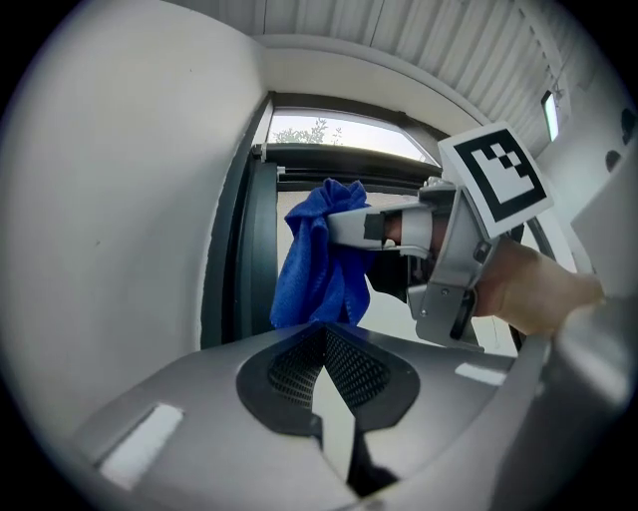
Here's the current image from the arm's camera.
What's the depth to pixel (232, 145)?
The range from the camera to pixel (232, 145) is 0.264 m.

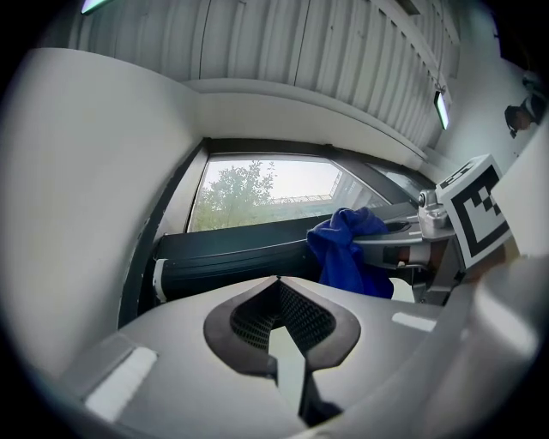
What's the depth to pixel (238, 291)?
The range from the camera to pixel (238, 291) is 0.079 m.

